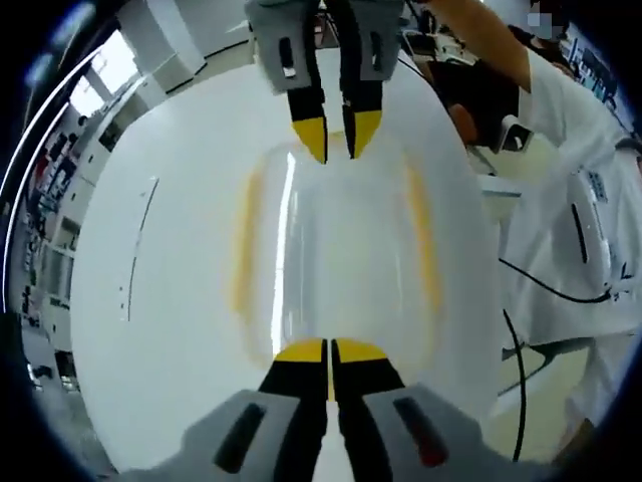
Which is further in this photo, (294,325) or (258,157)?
(258,157)

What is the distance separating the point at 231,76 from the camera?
442 millimetres

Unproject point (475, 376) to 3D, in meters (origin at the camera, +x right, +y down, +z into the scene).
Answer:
(0.169, 0.153, 0.155)

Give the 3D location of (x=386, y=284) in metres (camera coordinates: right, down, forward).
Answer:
(0.062, 0.046, 0.207)

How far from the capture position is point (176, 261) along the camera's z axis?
0.25 meters

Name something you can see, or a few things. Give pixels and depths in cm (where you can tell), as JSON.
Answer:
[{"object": "white coat", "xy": [582, 201]}, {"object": "clear storage box", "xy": [331, 240]}, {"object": "black cable", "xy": [548, 288]}, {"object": "white table", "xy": [161, 331], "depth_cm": 22.0}]

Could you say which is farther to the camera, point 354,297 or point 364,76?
point 354,297

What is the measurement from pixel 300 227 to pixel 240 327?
13.6cm

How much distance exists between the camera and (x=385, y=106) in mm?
297

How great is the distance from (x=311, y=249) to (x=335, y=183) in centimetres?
8.8

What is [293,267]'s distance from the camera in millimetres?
226

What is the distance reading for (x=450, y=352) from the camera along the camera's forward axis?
17.2cm

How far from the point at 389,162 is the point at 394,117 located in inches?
3.95

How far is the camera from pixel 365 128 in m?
0.13

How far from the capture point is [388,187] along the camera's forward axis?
244mm

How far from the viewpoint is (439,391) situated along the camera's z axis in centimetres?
15.9

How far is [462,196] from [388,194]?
0.336ft

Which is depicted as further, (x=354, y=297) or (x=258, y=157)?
(x=258, y=157)
